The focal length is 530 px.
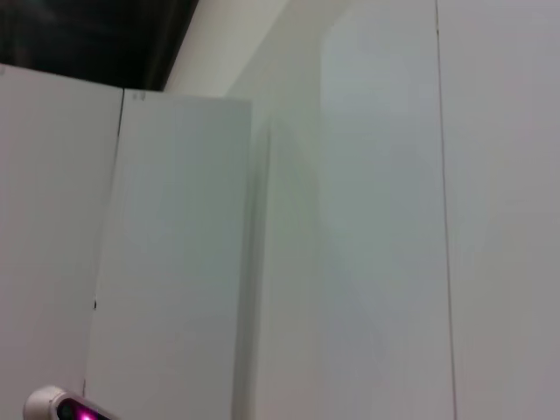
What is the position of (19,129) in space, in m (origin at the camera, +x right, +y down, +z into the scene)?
(-0.649, -0.201, 1.305)

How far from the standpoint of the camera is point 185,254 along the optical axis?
130.3cm

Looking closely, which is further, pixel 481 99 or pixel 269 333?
pixel 269 333

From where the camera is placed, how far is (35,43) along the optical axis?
2.949 metres

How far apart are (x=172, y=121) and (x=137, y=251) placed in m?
0.342

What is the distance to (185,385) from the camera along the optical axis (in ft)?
4.103

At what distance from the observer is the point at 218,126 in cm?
136.8

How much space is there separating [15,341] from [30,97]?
0.588 metres

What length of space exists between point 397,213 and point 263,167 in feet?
1.900

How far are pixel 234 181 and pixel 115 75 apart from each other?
2.137 meters

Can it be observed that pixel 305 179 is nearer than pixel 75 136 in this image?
Yes

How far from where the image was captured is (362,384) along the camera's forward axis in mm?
763

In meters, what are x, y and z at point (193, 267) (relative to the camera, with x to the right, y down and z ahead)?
(-0.226, 0.137, 1.300)

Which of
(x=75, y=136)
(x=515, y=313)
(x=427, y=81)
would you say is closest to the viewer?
(x=515, y=313)

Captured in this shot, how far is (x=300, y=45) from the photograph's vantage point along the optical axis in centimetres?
113.9

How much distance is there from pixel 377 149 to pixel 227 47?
1028 millimetres

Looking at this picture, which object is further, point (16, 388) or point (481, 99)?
point (16, 388)

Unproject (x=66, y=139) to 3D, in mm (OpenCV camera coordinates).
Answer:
(-542, -178, 1318)

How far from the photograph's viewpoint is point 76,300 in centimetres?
126.2

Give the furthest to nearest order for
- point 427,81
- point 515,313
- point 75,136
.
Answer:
point 75,136 > point 427,81 > point 515,313

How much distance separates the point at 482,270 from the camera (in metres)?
0.581

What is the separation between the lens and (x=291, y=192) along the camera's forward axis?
1.094 m

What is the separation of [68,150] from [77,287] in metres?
0.338
